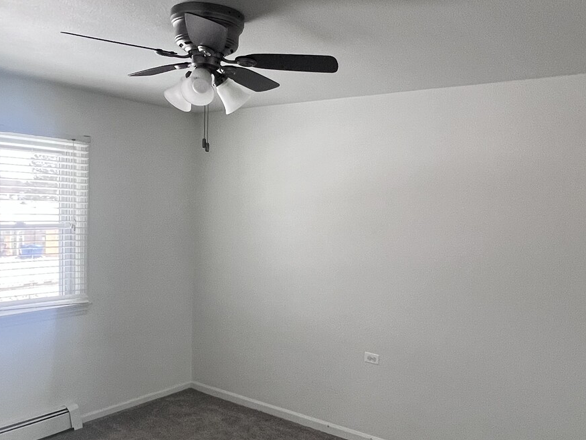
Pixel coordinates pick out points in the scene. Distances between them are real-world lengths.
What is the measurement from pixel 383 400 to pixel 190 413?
5.35ft

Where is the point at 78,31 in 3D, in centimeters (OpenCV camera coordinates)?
(-100, -88, 254)

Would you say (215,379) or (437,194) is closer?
(437,194)

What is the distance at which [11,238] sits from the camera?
3.56 meters

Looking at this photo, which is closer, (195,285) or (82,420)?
(82,420)

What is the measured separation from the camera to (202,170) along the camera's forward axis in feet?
15.2

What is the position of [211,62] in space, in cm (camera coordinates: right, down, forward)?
(-32, -64, 218)

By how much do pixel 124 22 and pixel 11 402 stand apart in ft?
8.86

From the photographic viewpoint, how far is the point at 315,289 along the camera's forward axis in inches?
153

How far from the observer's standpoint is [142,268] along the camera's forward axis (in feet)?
14.0

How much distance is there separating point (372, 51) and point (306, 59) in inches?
29.5

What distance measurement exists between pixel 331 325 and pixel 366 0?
2450mm

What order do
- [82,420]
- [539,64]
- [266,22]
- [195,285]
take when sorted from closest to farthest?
[266,22] < [539,64] < [82,420] < [195,285]

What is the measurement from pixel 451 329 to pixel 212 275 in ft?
7.24

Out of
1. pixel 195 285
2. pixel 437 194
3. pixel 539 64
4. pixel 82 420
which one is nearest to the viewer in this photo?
pixel 539 64

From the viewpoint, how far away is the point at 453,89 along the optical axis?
3227mm

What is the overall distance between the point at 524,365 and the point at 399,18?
2088mm

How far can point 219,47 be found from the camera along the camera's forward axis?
7.00 feet

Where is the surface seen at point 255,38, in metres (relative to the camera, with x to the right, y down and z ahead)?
(-0.17, -0.86, 2.51)

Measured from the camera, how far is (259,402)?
421cm

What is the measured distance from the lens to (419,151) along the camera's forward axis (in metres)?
3.36

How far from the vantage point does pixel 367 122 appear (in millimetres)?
3607

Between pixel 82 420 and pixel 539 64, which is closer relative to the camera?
pixel 539 64
